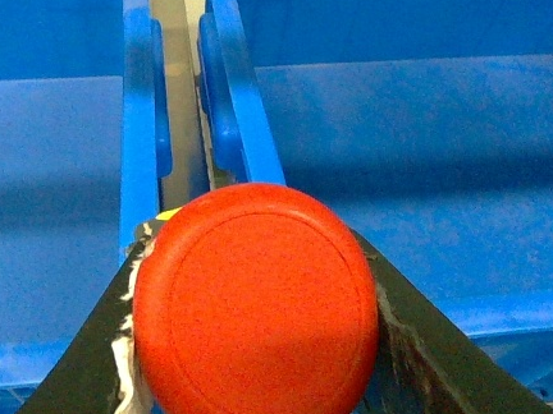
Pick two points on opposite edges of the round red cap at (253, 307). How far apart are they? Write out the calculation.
Physical span ~ 3.4 cm
Endpoints: (133, 307), (375, 307)
Span in pixels = 375 - 133 = 242 px
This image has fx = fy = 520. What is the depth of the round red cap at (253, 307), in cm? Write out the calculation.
Depth = focal length * physical span / span in pixels = 520 * 3.4 / 242 = 7.3 cm
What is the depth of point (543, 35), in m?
0.504
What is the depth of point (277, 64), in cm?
49.3
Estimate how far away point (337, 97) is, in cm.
47.7
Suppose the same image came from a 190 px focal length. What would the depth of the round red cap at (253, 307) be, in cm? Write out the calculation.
Depth = focal length * physical span / span in pixels = 190 * 3.4 / 242 = 2.7 cm
